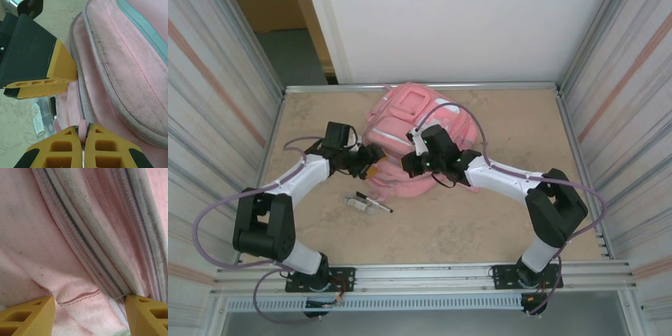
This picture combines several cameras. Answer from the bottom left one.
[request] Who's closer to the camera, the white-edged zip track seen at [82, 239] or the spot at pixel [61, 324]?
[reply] the white-edged zip track seen at [82, 239]
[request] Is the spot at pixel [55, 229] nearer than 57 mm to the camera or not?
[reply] no
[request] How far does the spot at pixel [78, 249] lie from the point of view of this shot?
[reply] approx. 75 mm
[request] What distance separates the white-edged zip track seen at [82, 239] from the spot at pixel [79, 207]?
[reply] approx. 16 mm
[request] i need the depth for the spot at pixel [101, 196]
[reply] approx. 69 mm
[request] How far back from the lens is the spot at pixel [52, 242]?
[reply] approx. 73 mm
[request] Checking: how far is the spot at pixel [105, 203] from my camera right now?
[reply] approx. 71 mm
